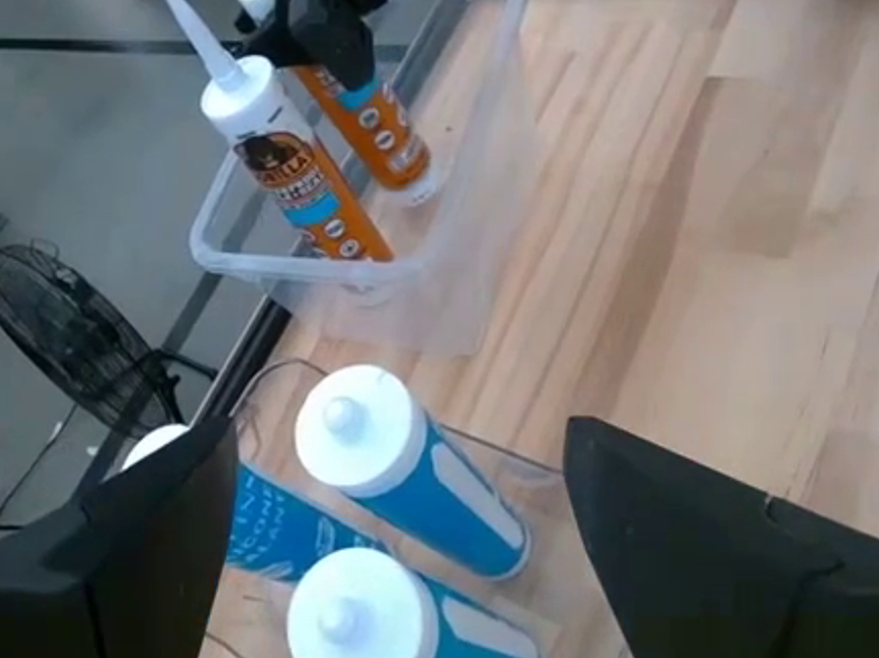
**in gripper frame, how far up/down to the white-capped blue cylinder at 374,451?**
6.3 cm down

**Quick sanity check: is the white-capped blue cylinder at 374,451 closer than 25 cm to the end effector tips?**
yes

